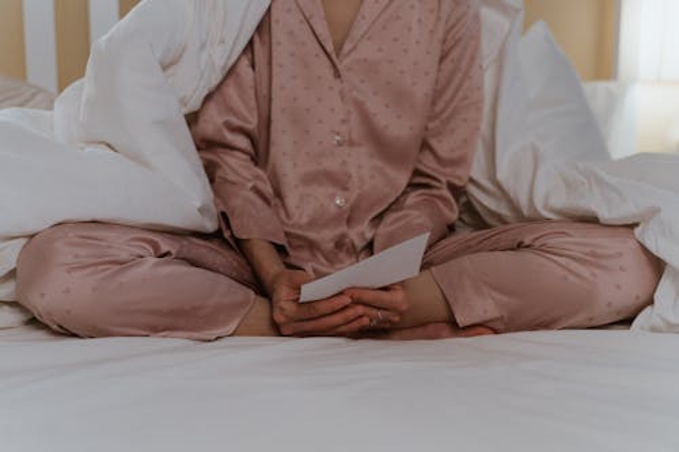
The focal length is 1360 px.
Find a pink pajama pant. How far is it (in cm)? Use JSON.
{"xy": [230, 287], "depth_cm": 161.8}
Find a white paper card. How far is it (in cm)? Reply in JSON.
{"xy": [371, 270], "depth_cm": 151.1}
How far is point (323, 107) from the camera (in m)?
1.845
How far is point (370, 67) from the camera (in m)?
1.868
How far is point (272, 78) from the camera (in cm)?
185.4
